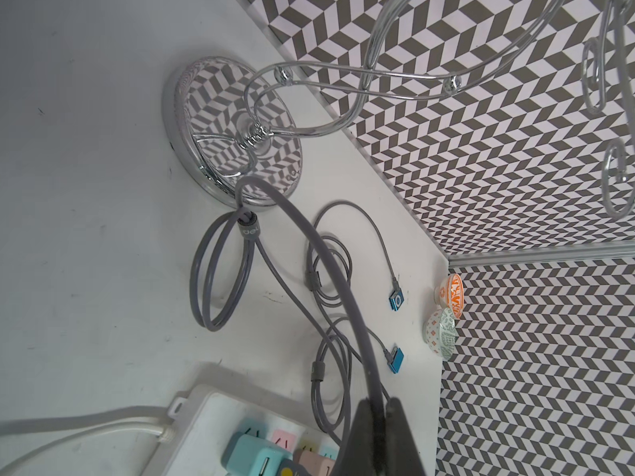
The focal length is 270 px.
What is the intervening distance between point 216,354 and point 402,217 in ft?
1.655

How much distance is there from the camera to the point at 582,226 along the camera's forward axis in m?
0.520

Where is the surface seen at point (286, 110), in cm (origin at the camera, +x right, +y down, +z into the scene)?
(-3.6, -16.4, 39.6)

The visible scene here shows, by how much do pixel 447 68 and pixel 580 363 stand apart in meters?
0.711

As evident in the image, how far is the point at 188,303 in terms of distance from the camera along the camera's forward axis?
0.281 m

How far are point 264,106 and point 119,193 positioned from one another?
0.184 m

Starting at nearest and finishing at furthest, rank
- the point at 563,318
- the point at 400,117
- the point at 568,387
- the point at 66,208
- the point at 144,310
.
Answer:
the point at 66,208 → the point at 144,310 → the point at 400,117 → the point at 568,387 → the point at 563,318

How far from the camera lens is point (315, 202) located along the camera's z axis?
434 mm

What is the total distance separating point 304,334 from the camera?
37.8 cm

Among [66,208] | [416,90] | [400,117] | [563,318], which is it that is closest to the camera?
[66,208]

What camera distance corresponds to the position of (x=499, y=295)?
2.366 ft

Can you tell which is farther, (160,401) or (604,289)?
(604,289)

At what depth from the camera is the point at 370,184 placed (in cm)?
55.6

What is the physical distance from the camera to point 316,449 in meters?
0.327

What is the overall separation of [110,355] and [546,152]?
0.611 metres

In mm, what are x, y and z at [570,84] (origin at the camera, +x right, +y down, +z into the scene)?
(332, -192, 312)

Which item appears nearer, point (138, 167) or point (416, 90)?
point (138, 167)

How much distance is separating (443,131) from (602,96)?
7.98 inches

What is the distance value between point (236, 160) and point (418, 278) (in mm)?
539

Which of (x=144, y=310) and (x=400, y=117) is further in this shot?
(x=400, y=117)

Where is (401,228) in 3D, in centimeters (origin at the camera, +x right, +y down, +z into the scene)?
(21.3, -2.2, 64.0)

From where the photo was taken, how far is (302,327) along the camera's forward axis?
37.9 centimetres

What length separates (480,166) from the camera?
1.542 ft
